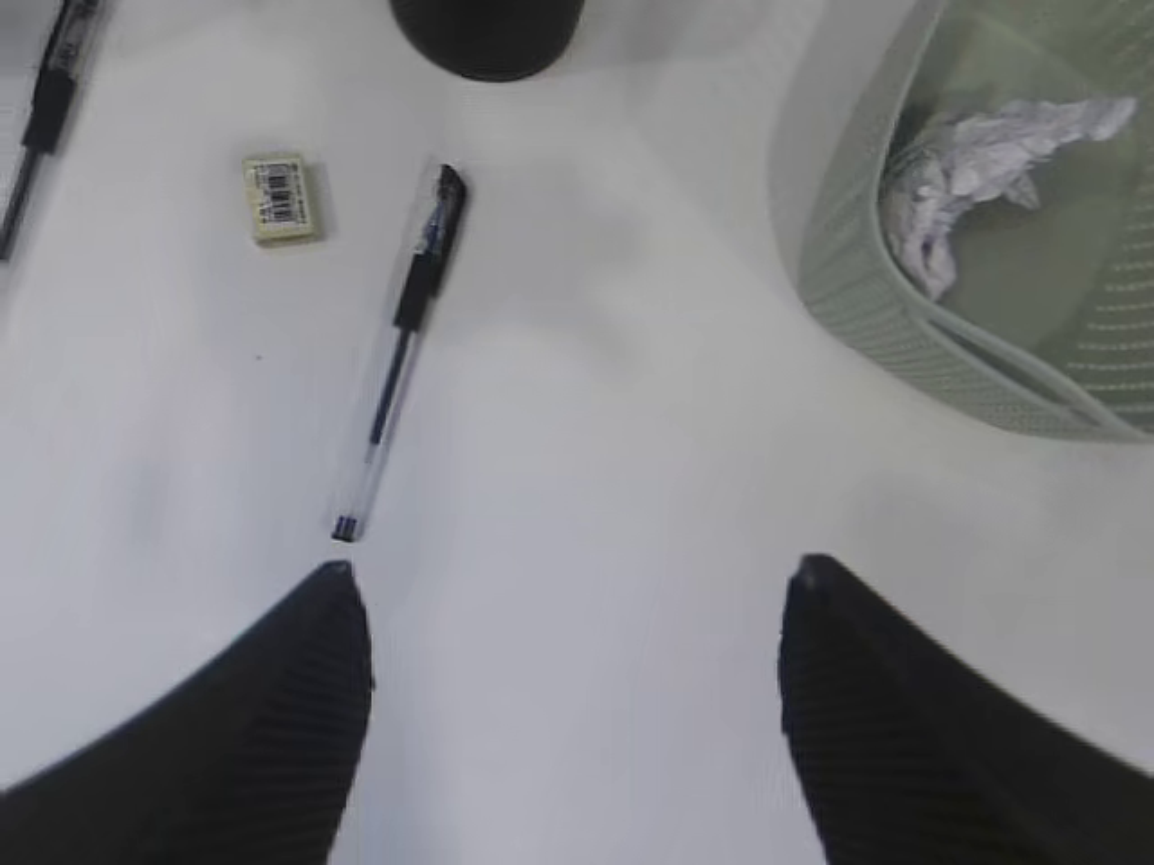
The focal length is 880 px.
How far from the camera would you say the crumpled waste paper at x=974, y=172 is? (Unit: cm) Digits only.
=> 32.1
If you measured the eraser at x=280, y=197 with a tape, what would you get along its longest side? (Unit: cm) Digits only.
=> 3.4
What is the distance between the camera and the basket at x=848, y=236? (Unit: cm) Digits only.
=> 30.1
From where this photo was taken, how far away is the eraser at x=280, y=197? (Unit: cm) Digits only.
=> 33.3
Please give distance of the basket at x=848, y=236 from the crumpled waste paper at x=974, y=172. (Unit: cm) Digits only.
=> 6.1
